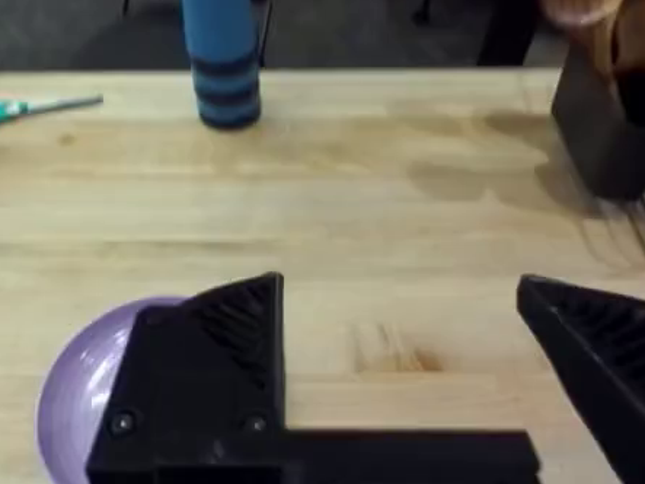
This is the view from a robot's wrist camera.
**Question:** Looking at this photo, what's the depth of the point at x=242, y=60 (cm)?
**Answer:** ~56.6 cm

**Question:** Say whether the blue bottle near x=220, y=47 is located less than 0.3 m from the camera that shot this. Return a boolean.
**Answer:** false

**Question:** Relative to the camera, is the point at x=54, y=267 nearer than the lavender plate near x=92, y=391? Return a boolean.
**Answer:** false

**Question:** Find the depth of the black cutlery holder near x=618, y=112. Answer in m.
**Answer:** ~0.468 m

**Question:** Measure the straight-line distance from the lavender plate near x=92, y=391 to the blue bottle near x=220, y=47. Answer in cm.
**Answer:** ~35.7 cm

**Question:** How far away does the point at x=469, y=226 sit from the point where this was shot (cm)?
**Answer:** ~54.8 cm

